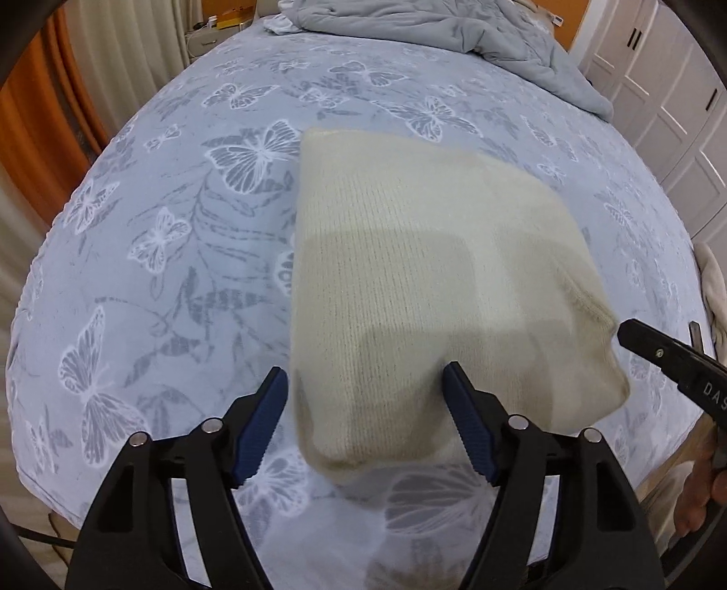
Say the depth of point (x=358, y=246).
0.155 metres
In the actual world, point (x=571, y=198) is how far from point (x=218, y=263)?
0.444 metres
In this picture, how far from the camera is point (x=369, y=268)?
0.149 metres
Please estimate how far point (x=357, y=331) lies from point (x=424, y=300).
0.039 metres
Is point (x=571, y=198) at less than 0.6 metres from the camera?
yes
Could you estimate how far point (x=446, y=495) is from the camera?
0.145 metres
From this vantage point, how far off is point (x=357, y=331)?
0.134 metres
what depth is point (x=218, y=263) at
0.198 metres
